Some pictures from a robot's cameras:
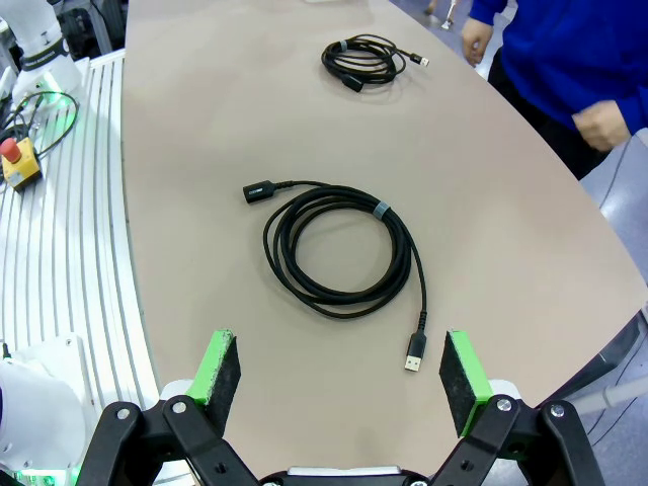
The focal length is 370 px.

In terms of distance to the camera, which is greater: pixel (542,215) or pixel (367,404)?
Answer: pixel (542,215)
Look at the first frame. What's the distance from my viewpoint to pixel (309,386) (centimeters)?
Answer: 30.1 centimeters
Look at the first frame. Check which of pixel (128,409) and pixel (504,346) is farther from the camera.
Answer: pixel (504,346)
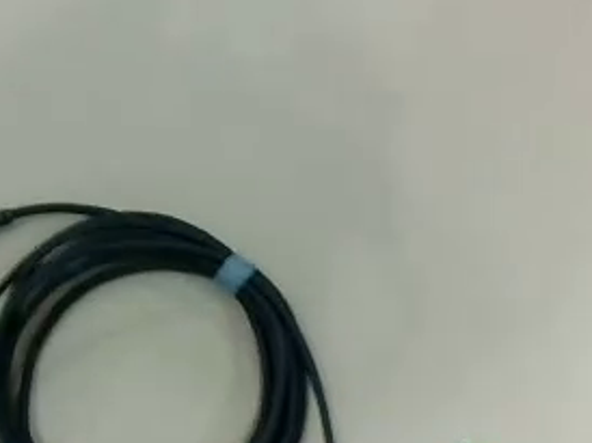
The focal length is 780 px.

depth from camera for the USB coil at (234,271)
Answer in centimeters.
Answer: 32.9 centimeters
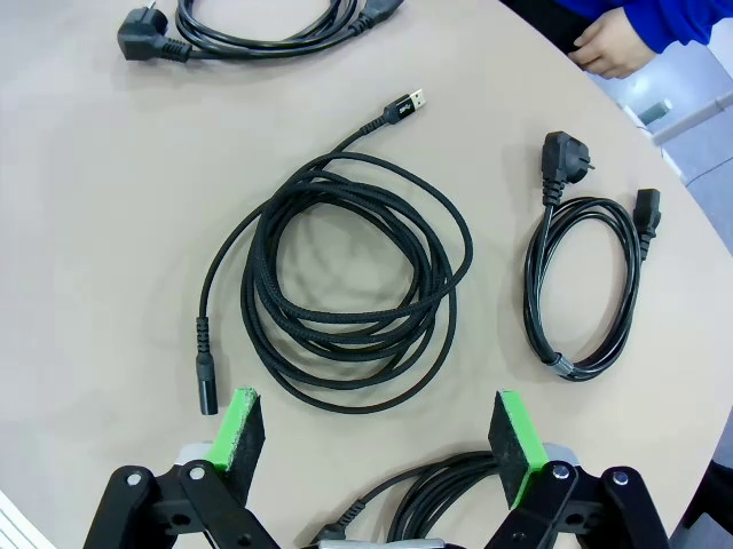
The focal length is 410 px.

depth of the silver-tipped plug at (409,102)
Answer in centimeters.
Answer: 27.3 centimeters
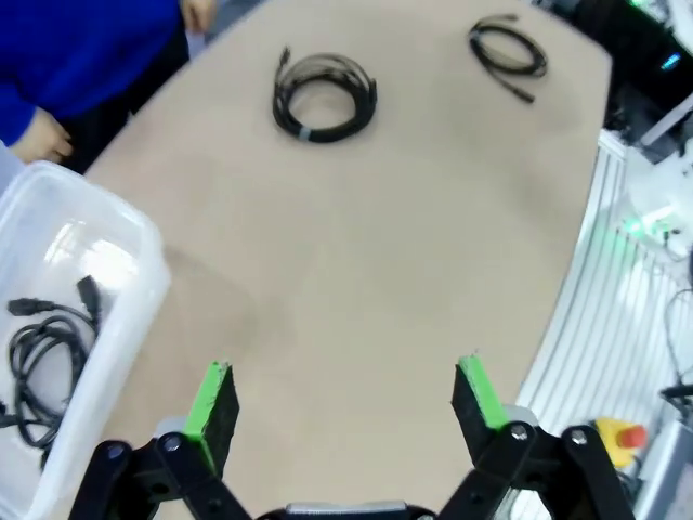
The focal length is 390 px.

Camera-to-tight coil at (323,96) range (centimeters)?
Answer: 48.9 centimeters
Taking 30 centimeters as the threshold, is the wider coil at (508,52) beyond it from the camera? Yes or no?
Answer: yes
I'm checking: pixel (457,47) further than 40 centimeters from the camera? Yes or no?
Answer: yes
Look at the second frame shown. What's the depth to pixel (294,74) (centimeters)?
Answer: 38.6 centimeters
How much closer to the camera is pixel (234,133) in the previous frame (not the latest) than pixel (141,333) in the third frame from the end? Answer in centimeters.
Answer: 7.1 centimeters
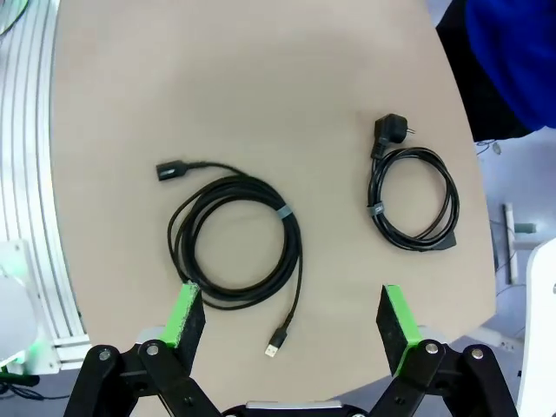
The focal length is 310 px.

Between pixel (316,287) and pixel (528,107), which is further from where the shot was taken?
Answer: pixel (528,107)
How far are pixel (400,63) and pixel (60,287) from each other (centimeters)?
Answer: 65.1 centimeters
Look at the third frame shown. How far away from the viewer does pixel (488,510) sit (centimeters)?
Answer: 25.7 centimeters
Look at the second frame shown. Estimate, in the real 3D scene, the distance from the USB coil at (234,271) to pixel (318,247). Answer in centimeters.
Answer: 4.6 centimeters
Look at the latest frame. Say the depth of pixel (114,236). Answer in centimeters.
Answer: 32.3 centimeters
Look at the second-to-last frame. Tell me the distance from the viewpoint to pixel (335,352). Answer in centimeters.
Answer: 39.5 centimeters
